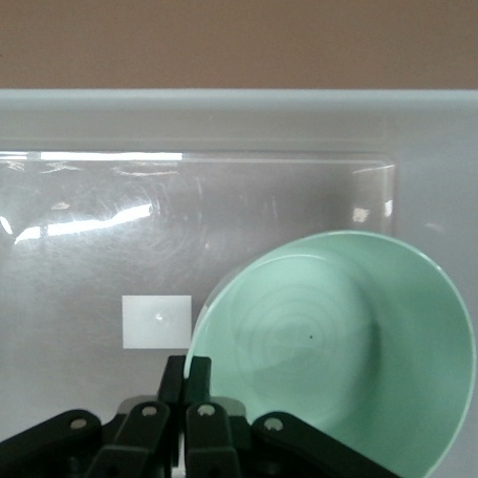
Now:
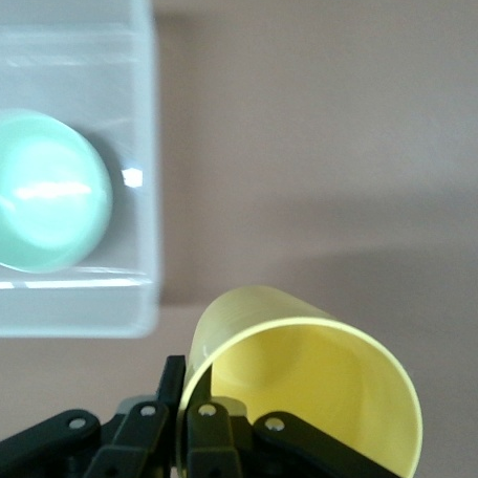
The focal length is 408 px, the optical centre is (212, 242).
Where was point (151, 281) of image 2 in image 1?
hidden
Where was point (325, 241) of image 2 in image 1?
out of view
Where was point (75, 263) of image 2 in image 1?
hidden
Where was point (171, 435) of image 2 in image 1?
on the gripper
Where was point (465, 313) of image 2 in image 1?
out of view
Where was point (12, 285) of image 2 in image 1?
hidden
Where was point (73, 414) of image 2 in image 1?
on the gripper
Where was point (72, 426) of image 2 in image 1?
on the gripper
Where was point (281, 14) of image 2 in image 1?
out of view
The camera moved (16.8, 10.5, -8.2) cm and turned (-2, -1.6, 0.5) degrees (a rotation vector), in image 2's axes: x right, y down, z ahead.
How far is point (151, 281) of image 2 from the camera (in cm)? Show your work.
Match in image 1: hidden, so can't triangulate
Depth ≈ 35.9 cm
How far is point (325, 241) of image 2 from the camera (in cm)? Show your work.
Match in image 1: out of view, so can't triangulate
Depth ≈ 35.4 cm
